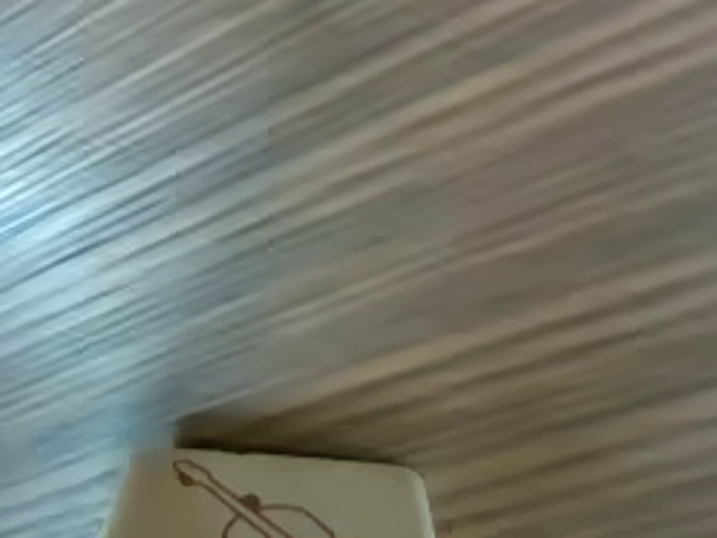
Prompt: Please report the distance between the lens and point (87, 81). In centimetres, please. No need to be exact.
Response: ~8 centimetres

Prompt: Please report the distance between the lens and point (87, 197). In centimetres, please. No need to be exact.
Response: ~9 centimetres

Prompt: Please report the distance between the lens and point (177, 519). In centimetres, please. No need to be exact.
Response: ~8 centimetres

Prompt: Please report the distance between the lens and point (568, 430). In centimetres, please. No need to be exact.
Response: ~9 centimetres

